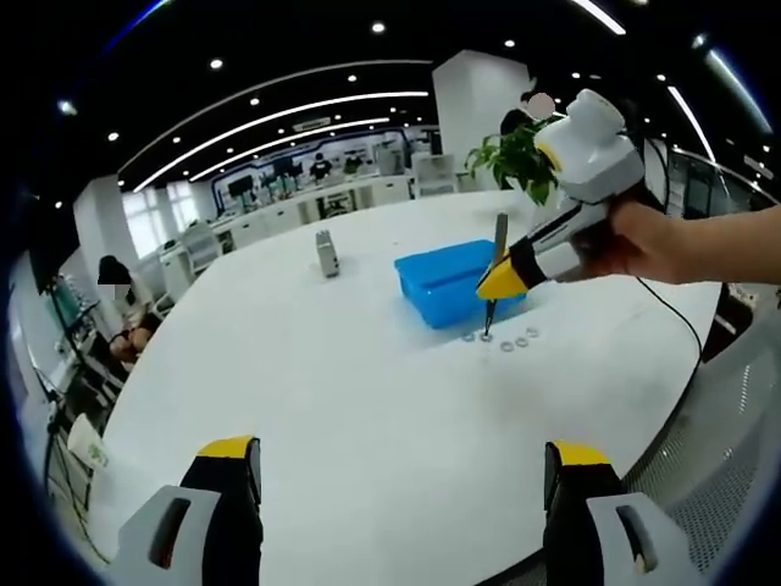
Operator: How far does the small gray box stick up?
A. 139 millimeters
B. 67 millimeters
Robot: B
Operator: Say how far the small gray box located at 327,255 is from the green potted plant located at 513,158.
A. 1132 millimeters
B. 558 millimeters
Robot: B
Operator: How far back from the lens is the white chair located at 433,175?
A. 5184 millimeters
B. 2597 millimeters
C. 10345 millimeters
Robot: B
